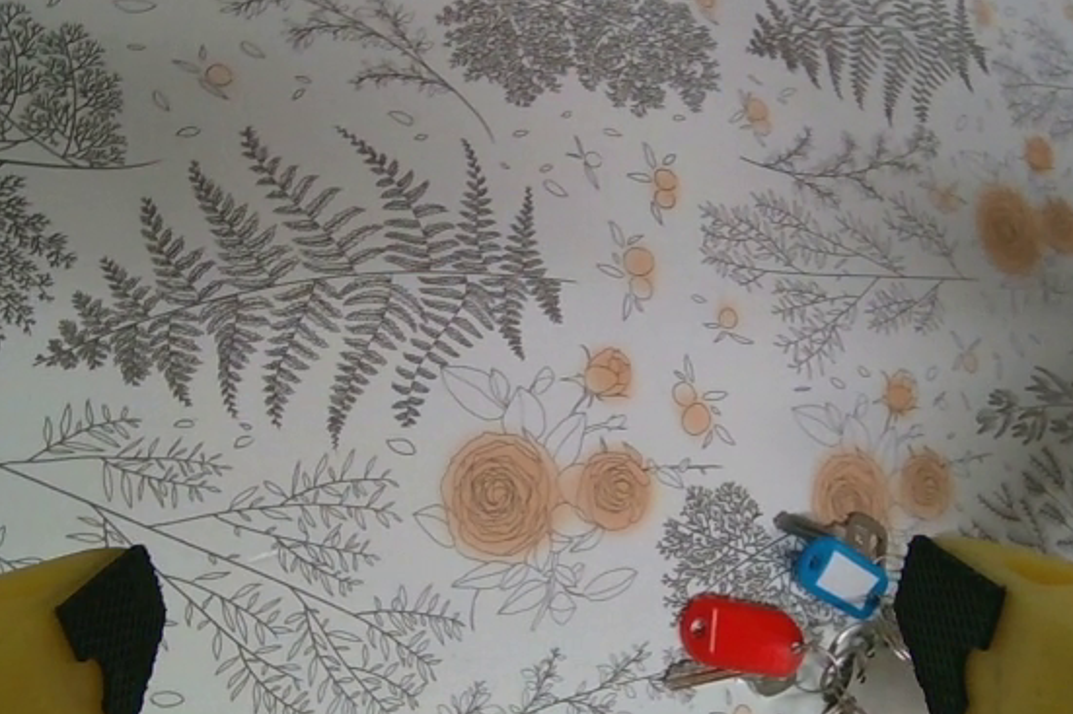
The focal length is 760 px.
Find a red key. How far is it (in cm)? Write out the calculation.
Pixel: (750, 639)
Opposite edges: (735, 669), (748, 603)
Span in the image = sqrt((748 - 735)**2 + (669 - 603)**2) = 67 px
Actual span ~ 2.2 cm
Distance from the camera = focal length * actual span / span in the image = 760 * 2.2 / 67 = 25.0 cm
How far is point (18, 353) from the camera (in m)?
0.202
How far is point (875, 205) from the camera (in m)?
0.337
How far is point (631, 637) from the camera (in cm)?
25.0
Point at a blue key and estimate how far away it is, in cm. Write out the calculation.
Pixel: (832, 571)
Opposite edges: (827, 602), (856, 550)
Span in the image = sqrt((856 - 827)**2 + (602 - 550)**2) = 60 px
Actual span ~ 2.2 cm
Distance from the camera = focal length * actual span / span in the image = 760 * 2.2 / 60 = 27.9 cm
